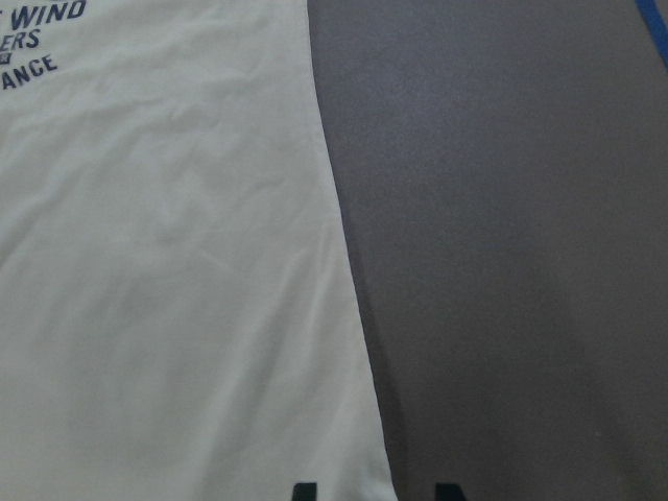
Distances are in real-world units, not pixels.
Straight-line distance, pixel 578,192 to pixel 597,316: 5.5 centimeters.
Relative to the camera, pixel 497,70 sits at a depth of 23.6 centimeters.
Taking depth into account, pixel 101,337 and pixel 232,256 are 5.9 centimeters apart.
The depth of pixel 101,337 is 18.8 centimeters.
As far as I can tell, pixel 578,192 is 21.0 centimeters from the camera.
